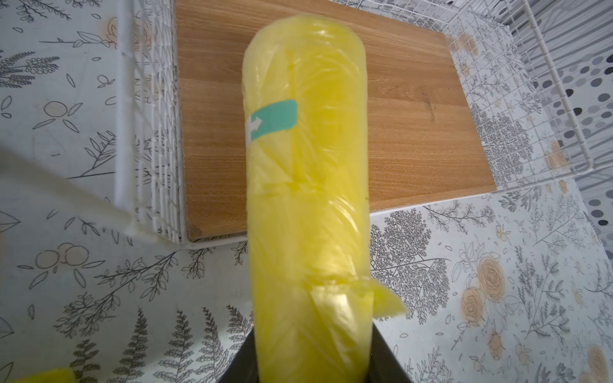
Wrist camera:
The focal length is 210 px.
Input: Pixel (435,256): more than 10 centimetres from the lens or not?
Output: yes
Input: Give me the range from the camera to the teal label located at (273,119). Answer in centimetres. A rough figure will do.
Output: Approximately 8 centimetres.
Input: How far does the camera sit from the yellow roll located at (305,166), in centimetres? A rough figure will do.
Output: Depth: 7 centimetres.
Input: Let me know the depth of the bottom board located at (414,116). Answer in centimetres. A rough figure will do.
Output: 21 centimetres, roughly.
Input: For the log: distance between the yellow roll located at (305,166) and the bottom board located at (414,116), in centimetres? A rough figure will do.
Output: ~18 centimetres
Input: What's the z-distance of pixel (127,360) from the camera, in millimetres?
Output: Around 106 millimetres.
